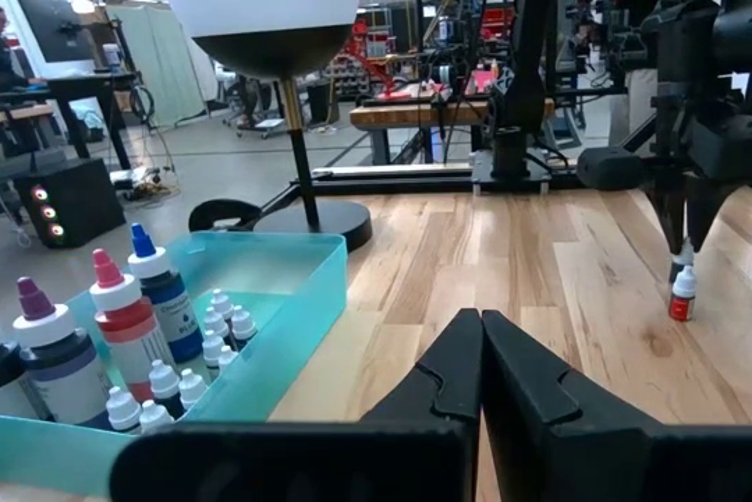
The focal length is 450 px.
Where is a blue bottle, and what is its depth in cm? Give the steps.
Location: (165, 290)
Edge pixels: (132, 226), (195, 356)
Span in pixels = √((195 - 132)² + (356 - 226)²) = 144 px
Real span ≈ 11.9 cm
Depth = focal length · real span / span in pixels = 450 · 11.9 / 144 = 37.2 cm
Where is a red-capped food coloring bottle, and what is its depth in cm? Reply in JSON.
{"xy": [124, 318], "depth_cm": 31.5}
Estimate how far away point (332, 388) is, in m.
0.342
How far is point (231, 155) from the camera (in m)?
4.185
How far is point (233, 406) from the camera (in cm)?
28.8
